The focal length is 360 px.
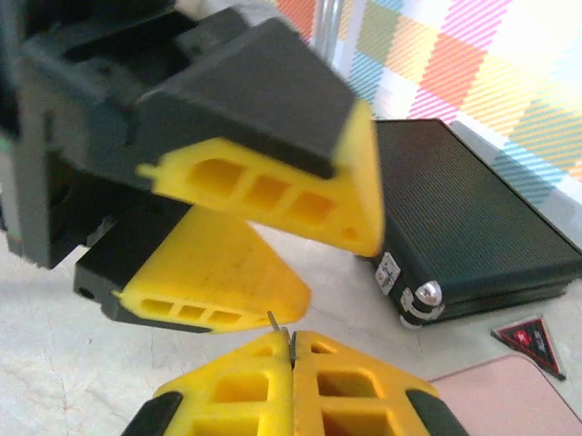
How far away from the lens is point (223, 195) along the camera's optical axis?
0.076 m

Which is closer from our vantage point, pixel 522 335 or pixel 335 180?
pixel 335 180

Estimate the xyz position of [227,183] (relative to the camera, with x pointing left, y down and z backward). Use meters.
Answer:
(0.012, -0.008, -0.075)

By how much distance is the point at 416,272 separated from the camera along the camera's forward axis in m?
0.319

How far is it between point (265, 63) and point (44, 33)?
0.042m

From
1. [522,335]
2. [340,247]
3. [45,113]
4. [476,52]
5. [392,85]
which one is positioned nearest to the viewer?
[45,113]

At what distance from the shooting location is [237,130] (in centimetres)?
6.3

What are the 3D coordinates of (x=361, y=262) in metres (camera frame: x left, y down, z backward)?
(-0.086, 0.049, -0.411)

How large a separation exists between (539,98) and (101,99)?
54.7 centimetres

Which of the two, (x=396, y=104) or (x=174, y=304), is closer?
(x=174, y=304)

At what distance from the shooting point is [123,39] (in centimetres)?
7.2

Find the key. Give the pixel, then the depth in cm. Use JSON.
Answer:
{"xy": [273, 321], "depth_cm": 12.2}

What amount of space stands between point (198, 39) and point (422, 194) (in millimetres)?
361

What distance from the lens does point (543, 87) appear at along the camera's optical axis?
44.6cm

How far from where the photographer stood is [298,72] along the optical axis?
8.5cm

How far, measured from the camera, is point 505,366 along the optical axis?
0.243 metres

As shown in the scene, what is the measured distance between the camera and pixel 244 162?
0.221 ft

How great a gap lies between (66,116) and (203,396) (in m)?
0.055
